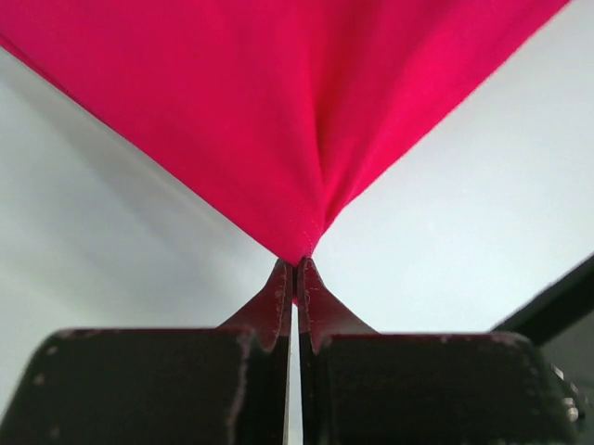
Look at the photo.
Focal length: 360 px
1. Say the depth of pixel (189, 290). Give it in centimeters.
22.0 cm
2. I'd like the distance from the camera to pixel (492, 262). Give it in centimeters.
22.6 cm
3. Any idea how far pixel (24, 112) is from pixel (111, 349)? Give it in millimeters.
202 mm
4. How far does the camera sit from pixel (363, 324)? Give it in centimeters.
8.4 cm
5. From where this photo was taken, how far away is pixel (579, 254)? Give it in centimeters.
22.8 cm
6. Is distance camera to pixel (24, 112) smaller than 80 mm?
no
